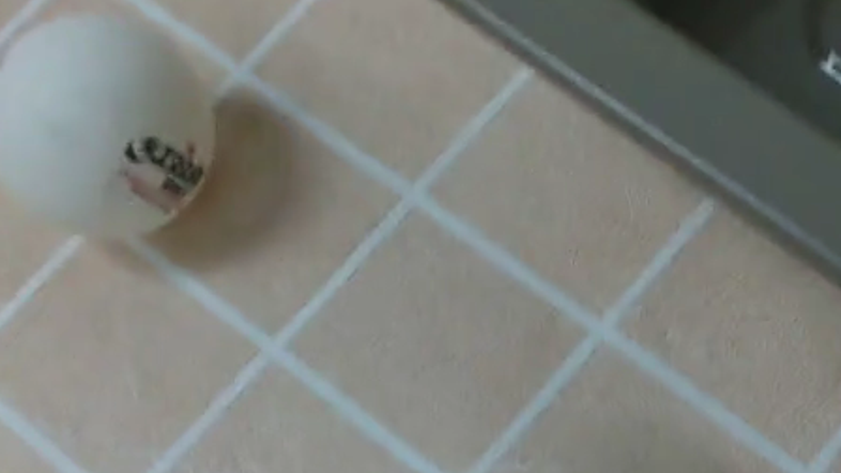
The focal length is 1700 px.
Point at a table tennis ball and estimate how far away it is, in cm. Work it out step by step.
Location: (94, 102)
Edges: (97, 15), (97, 235)
Size in pixels = 235 - 15 = 220 px
True size ≈ 3.9 cm
Distance = focal length * true size / size in pixels = 1700 * 3.9 / 220 = 30.1 cm
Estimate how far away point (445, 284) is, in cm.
31.8
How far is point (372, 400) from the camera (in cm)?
31.1
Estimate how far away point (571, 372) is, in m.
0.308
